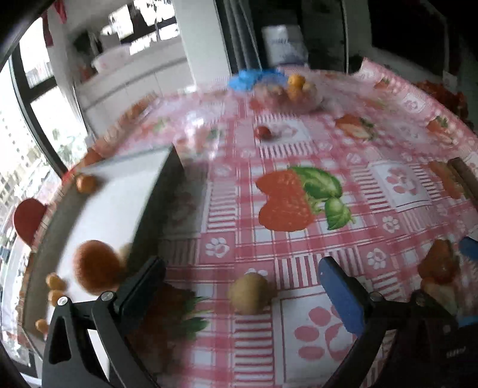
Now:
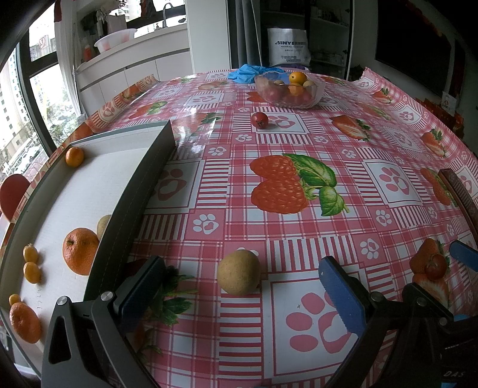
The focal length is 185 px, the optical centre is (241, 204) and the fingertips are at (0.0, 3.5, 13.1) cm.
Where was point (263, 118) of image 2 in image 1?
[265, 131]
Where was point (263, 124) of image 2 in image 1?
[265, 136]
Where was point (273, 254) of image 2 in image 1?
[281, 272]
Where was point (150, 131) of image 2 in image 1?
[156, 155]
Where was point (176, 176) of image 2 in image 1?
[186, 200]
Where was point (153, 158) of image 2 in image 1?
[161, 185]
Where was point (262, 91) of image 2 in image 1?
[261, 101]
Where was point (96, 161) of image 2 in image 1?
[107, 188]
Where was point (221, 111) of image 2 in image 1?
[224, 125]
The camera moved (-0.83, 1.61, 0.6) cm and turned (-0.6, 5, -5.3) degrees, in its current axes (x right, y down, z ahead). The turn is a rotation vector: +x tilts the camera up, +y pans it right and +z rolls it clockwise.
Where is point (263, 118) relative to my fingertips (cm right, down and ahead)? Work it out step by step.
Same point in image 1: (265, 131)
Lens distortion: too large to triangulate
Estimated depth ≈ 21.5 cm
Right of the camera ≈ 2.9 cm
Down from the camera ≈ -10.8 cm
From the fingertips = (right, down, depth) - fingertips = (2.9, -10.8, 21.5) - (0.0, 3.5, 13.1) = (2.9, -14.3, 8.4) cm
Between the fingers? no
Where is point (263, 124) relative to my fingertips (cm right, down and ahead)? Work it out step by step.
Same point in image 1: (265, 136)
Lens distortion: too large to triangulate
Estimated depth ≈ 21.8 cm
Right of the camera ≈ 2.8 cm
Down from the camera ≈ -10.2 cm
From the fingertips = (right, down, depth) - fingertips = (2.8, -10.2, 21.8) - (0.0, 3.5, 13.1) = (2.8, -13.7, 8.7) cm
Between the fingers? no
